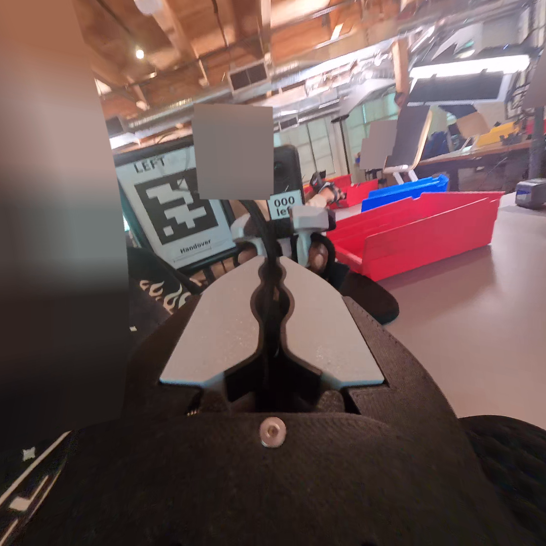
[request] For this image, determine the depth of the red bin @ (414, 236). In inches, please. Tell me briefly.
[reply] Maybe 17.3 inches.
[request] Distance from camera to point (207, 316): does it exceed 8 inches?
[reply] No
[request] Let me know the depth of point (315, 195). In inches, please. Tell me briefly.
[reply] Roughly 52.0 inches from the viewpoint.
[request] What is the depth value of point (543, 28), in inches? Tell me briefly.
[reply] 144.1 inches or so.
[request] point (336, 378) further from lens than point (123, 115)
[reply] No
[request] i need the depth for point (434, 91)
In inches, please. Tell me briefly.
[reply] About 28.1 inches.
[request] For this image, determine the depth of point (424, 22). In inches, please. Tell me briefly.
[reply] Depth: 148.6 inches.
[request] How distant is point (207, 316) from point (434, 91), in inches? Tell me briefly.
[reply] Around 39.4 inches.
